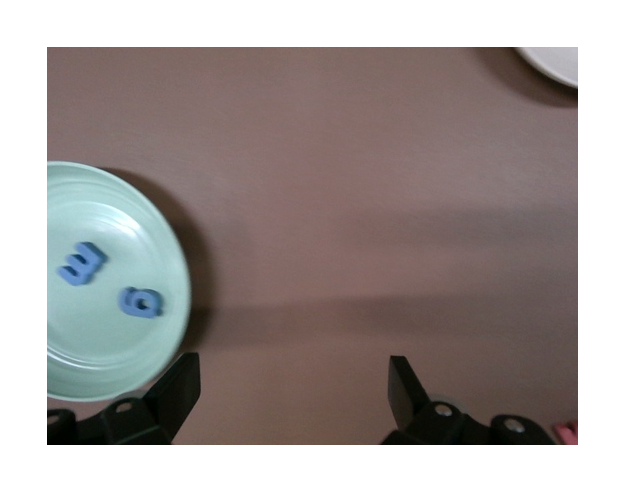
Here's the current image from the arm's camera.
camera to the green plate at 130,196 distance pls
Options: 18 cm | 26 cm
26 cm
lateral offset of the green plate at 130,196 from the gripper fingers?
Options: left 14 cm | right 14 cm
left 14 cm
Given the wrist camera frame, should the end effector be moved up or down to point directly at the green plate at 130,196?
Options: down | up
up
